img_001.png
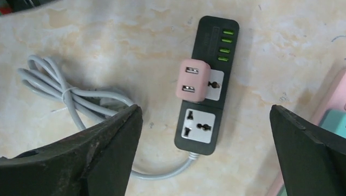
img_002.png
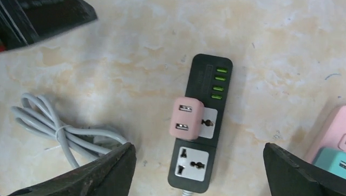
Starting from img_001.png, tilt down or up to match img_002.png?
up

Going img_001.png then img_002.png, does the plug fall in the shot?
yes

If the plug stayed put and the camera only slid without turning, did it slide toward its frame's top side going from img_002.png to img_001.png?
no

